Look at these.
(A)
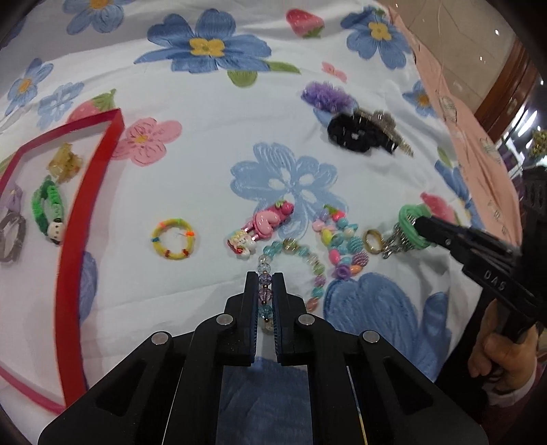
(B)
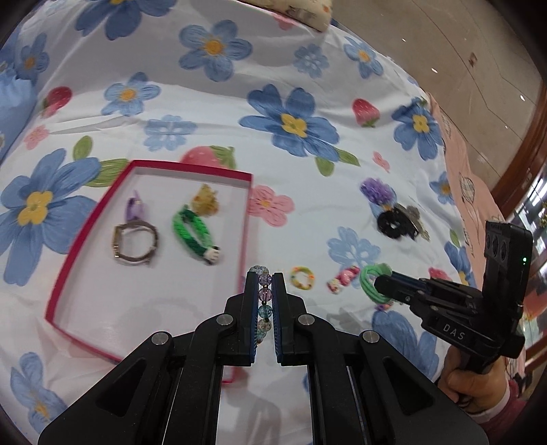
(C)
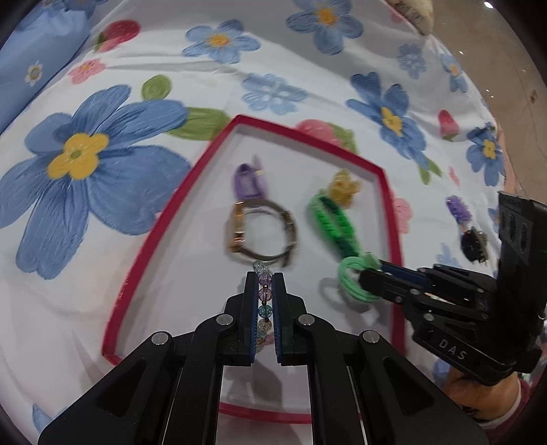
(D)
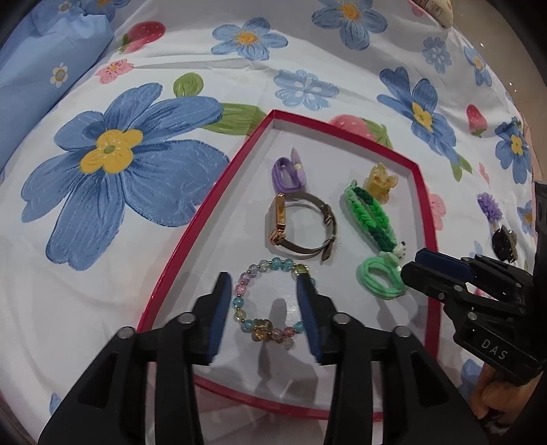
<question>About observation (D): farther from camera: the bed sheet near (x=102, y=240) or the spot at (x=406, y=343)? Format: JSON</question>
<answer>{"value": "bed sheet near (x=102, y=240)"}</answer>
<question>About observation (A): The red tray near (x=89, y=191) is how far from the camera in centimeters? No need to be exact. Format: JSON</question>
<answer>{"value_cm": 13}</answer>
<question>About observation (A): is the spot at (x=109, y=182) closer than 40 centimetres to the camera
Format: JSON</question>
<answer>{"value": true}</answer>
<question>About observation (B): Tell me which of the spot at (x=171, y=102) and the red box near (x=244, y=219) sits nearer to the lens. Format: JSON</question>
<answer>{"value": "red box near (x=244, y=219)"}</answer>
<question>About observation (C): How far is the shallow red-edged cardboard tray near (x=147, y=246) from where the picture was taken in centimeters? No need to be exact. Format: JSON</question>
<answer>{"value_cm": 13}</answer>
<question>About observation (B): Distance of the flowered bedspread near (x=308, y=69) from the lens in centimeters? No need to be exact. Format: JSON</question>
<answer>{"value_cm": 47}</answer>
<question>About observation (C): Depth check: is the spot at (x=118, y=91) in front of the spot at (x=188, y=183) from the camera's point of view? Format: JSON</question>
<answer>{"value": false}</answer>
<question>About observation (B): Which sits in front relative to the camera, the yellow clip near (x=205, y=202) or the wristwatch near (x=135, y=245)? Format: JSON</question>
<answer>{"value": "wristwatch"}</answer>
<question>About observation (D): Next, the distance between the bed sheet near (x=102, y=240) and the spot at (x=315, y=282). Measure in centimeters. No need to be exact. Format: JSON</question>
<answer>{"value_cm": 18}</answer>
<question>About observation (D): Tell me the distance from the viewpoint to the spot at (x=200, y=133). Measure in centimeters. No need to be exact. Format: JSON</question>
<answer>{"value_cm": 21}</answer>
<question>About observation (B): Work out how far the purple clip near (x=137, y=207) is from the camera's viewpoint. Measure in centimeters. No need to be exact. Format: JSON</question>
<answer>{"value_cm": 25}</answer>
